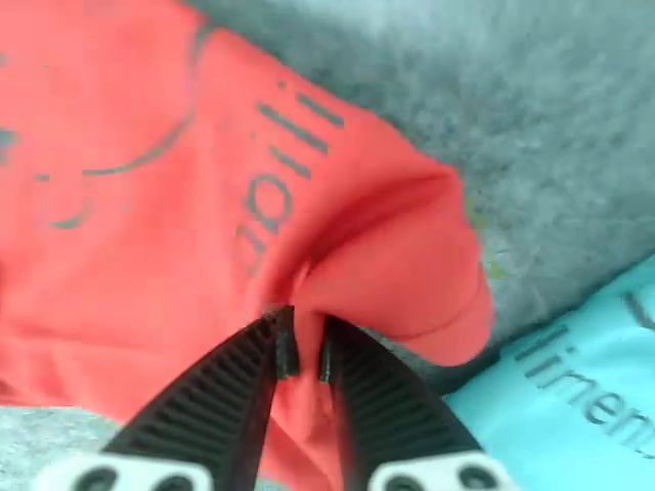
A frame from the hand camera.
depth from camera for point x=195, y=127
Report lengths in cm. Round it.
12

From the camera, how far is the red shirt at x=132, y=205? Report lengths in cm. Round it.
13

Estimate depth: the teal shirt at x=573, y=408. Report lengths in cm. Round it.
15

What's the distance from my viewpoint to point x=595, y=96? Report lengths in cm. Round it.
11

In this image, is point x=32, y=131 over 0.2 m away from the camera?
No.

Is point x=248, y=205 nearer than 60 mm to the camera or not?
No.

